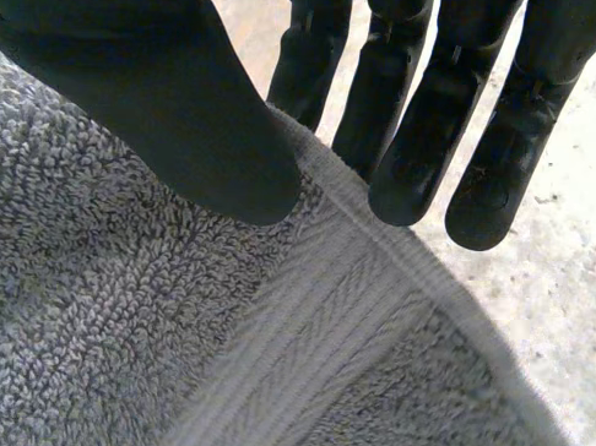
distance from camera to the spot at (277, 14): 0.79 meters.
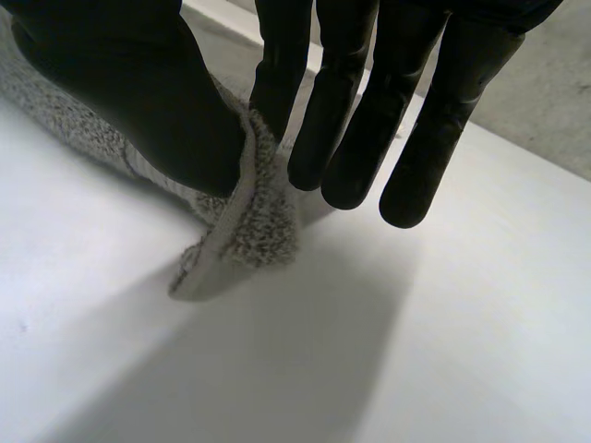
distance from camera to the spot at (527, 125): 0.56 meters.
